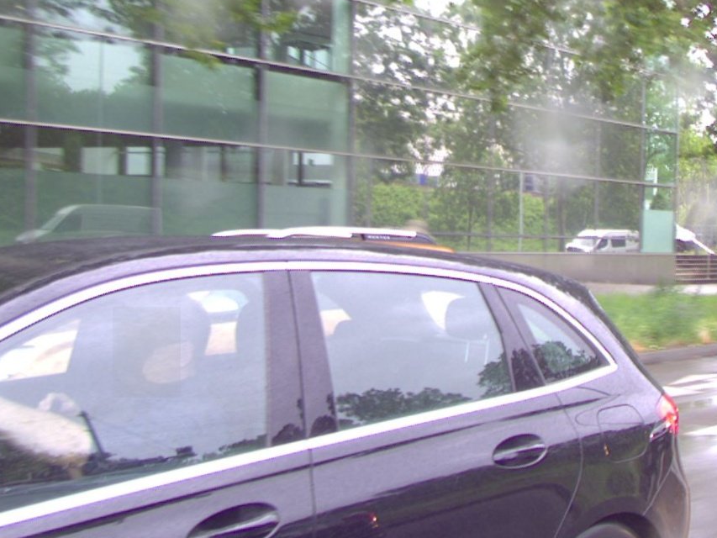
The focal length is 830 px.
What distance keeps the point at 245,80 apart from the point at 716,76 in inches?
607

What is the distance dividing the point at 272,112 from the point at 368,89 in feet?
17.1

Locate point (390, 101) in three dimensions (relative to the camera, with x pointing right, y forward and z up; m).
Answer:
(1.33, 32.93, 6.41)

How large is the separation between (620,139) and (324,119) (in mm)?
15548

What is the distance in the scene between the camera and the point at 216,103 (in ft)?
98.8

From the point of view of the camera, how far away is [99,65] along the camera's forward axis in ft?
60.3

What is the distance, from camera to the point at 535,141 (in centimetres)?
3427

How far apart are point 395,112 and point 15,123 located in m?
18.4

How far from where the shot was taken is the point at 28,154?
1726 cm

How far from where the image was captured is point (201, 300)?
2.04 metres

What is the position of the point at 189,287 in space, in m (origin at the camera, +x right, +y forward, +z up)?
(-0.39, 2.01, -0.04)

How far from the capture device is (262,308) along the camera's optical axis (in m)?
2.36

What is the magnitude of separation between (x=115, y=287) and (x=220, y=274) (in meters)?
0.24

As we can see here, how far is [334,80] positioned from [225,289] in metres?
26.5

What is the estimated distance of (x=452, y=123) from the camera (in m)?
38.3

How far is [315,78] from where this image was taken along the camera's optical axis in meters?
25.6

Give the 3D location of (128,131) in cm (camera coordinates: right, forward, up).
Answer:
(-492, 1842, 286)

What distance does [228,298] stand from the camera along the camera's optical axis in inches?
82.9
